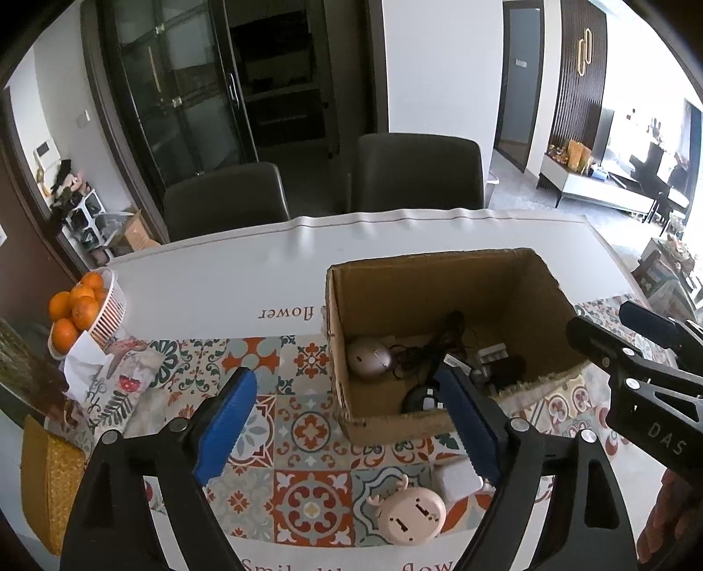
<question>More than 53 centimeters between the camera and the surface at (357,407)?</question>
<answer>No</answer>
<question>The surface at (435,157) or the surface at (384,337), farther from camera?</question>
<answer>The surface at (435,157)</answer>
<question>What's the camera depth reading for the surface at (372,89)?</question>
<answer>~99 centimeters</answer>
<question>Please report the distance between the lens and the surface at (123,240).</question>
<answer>~124 centimeters</answer>
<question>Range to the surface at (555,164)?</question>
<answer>~168 centimeters</answer>
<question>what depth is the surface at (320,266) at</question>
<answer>~48 centimeters</answer>
